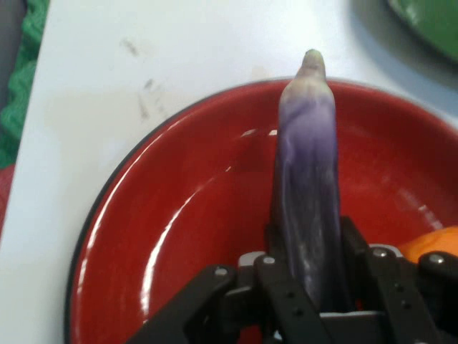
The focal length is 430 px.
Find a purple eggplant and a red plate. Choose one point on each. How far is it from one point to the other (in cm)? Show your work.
Purple eggplant: at (305, 184), depth ≈ 16.9 cm
Red plate: at (182, 207), depth ≈ 25.5 cm
Gap across the image ≈ 6.0 cm
Depth gap = 25.5 - 16.9 = 8.6 cm
Total distance = sqrt(gap across the image^2 + depth gap^2) = sqrt(6.0^2 + 8.6^2) = 10.5 cm
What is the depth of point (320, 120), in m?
0.172
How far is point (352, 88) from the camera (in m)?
0.267
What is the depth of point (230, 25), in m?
0.332
